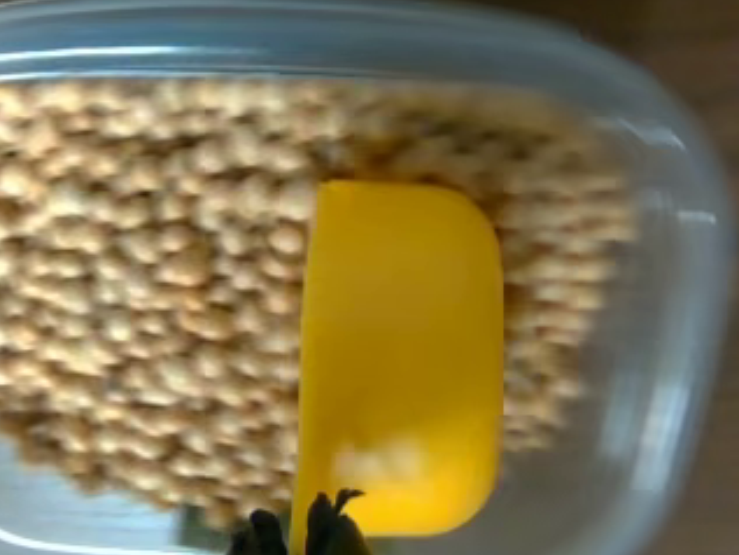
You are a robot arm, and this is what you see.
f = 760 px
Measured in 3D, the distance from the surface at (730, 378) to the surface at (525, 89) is 5.4 inches.
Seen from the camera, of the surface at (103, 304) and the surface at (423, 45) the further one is the surface at (103, 304).
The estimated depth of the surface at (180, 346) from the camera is 6.1 inches.
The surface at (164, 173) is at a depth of 5.6 inches.
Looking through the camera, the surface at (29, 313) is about 5.9 inches away.
